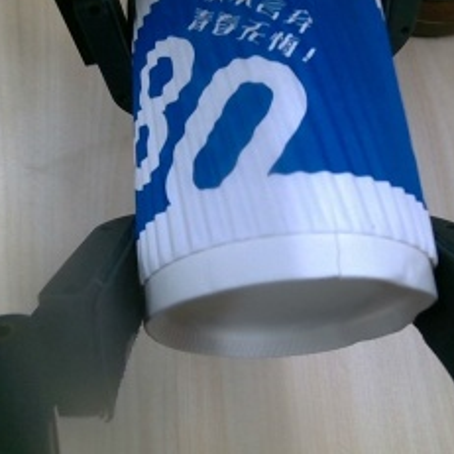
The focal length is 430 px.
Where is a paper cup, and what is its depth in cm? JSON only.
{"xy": [285, 246], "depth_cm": 6.1}
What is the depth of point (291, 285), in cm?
6.2
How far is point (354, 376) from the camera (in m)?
0.194
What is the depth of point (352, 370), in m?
0.195
